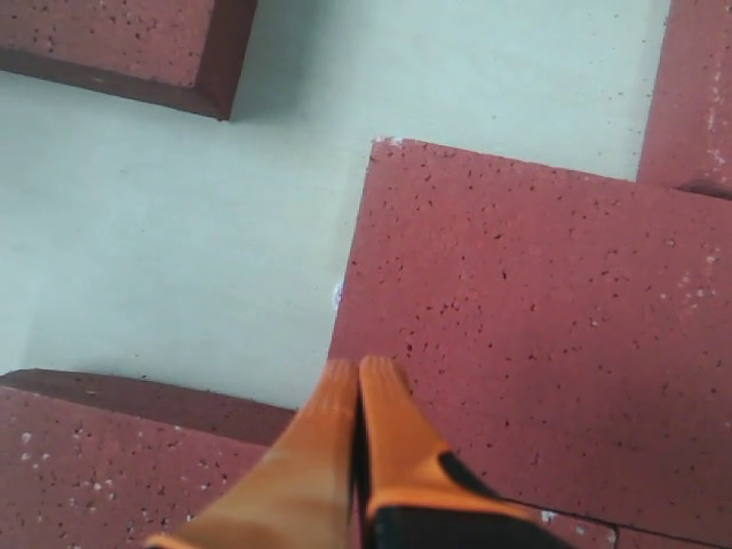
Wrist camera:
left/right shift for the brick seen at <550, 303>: right by 6.7 cm
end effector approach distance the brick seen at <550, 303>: 7.9 cm
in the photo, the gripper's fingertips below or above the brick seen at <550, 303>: below
